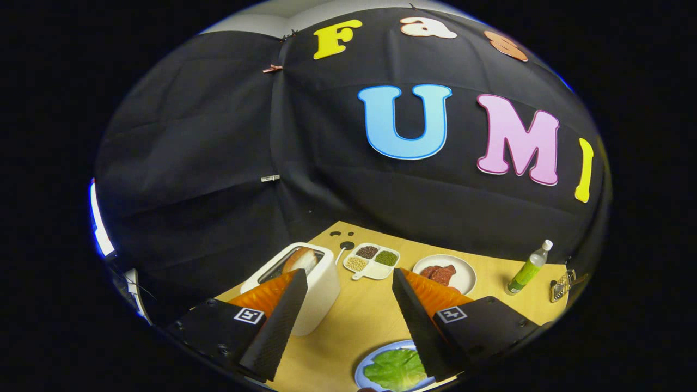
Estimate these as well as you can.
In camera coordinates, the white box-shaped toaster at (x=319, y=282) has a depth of 28.9 cm.
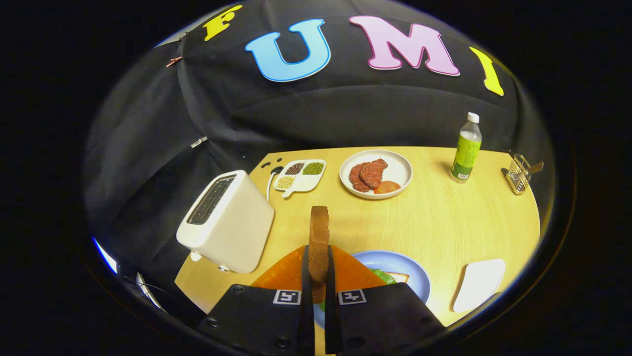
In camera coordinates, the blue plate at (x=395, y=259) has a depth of 22.1 cm.
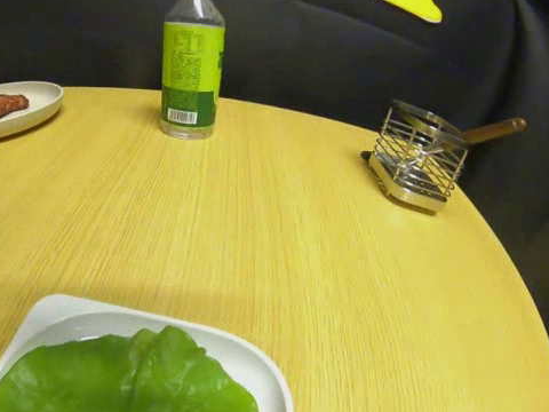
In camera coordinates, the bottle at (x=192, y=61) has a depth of 34.5 cm.
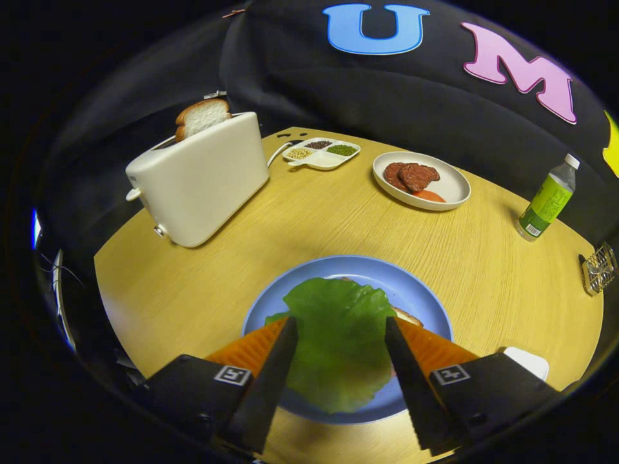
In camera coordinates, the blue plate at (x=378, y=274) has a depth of 20.8 cm.
